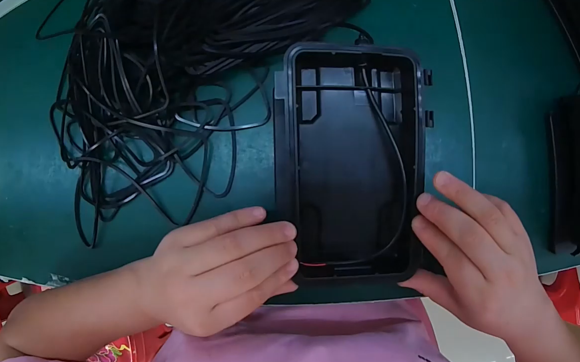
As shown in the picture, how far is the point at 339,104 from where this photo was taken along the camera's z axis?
23.5 cm

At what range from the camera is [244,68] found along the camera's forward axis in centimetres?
26.2

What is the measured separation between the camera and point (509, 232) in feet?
0.556

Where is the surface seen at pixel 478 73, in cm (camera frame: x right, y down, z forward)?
(19.5, -11.6, 26.1)

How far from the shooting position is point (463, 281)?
6.83 inches

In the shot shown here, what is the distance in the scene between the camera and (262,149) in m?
0.264

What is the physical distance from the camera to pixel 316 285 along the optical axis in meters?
0.224

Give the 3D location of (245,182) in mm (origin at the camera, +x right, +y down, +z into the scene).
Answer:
(-38, 1, 264)

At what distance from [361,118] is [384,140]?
1.04 inches

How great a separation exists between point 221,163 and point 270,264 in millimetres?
115

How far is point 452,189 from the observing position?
0.617 feet

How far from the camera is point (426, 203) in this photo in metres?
0.202

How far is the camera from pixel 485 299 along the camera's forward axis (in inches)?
6.43

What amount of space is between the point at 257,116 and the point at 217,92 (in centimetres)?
4.4

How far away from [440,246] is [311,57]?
0.171m

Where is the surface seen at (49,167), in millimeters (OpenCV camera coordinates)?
(-268, -21, 264)

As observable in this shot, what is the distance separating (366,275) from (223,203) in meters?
0.136
